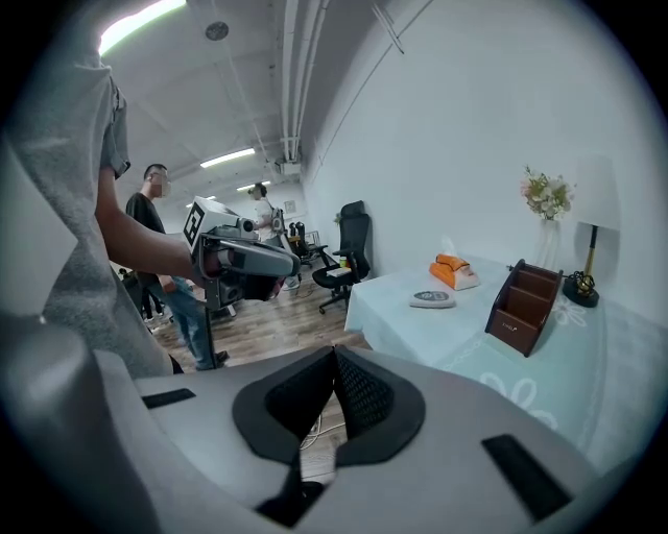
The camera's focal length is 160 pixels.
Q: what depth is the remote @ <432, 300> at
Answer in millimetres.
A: 344
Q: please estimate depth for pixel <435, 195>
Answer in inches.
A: 29
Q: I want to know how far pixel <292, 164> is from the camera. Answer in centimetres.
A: 404
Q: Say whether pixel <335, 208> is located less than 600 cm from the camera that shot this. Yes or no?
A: Yes.
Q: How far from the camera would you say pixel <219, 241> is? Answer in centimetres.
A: 17
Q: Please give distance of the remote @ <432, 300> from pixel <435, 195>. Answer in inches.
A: 28
